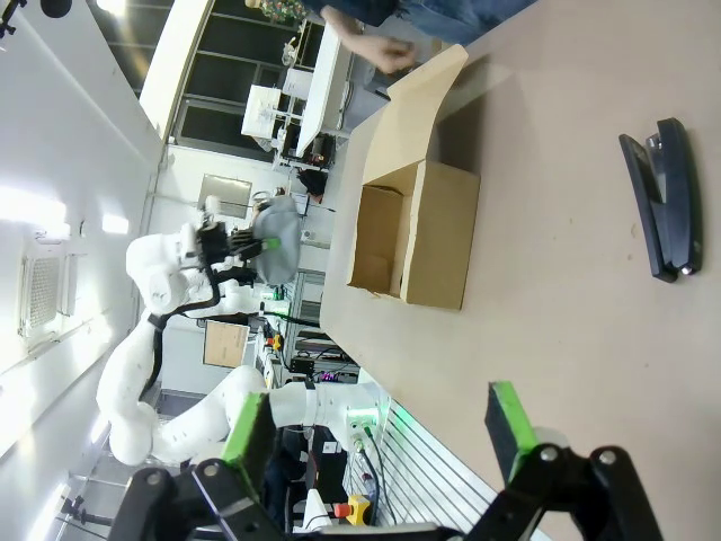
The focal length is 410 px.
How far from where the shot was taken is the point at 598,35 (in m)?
0.316

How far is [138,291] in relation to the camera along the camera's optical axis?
544.3 cm

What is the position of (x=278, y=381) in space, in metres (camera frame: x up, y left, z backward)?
(-0.640, 0.518, -2.488)

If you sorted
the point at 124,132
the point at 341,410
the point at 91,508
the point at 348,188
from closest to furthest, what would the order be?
the point at 341,410 → the point at 348,188 → the point at 91,508 → the point at 124,132

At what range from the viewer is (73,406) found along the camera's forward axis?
3.036 metres

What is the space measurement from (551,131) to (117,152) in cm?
440.9

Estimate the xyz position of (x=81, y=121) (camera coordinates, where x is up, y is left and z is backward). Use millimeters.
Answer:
(1266, 2227, -2543)

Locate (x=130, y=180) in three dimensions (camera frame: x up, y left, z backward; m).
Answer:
(1.193, 2.779, -4.277)

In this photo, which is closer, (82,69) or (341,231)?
(341,231)

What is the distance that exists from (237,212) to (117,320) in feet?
7.815

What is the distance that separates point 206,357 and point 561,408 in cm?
308.9

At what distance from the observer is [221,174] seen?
225.95 inches

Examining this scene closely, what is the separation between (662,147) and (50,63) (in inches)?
116.49

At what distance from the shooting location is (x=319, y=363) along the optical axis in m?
2.437

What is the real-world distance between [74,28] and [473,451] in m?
3.166

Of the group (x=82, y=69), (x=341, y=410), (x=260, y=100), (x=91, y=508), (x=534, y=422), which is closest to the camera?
(x=534, y=422)

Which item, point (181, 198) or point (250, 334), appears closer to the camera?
point (250, 334)

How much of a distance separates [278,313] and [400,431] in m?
1.577

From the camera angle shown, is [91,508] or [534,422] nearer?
[534,422]

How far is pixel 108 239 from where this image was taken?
3859 millimetres

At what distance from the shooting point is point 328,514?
0.994 m

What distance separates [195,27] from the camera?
15.862 feet

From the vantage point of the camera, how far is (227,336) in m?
3.048
